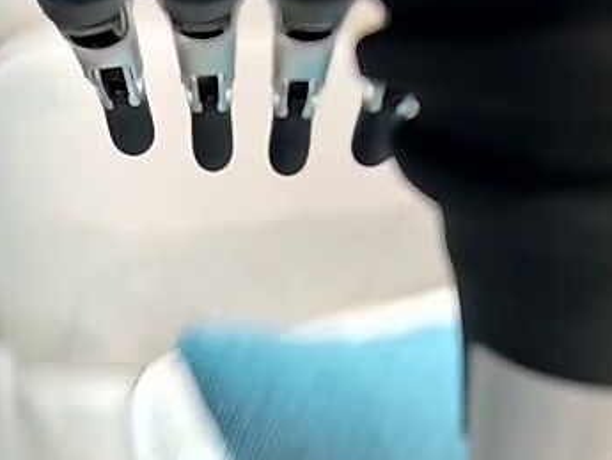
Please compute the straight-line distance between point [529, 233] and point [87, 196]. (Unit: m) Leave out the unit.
0.305

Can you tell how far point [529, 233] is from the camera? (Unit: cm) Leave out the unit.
5.3

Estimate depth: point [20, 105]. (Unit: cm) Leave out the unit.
32.4

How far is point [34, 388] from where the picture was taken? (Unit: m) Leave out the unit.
0.364

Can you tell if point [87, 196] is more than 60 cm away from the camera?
No.

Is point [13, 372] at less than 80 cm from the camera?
Yes.

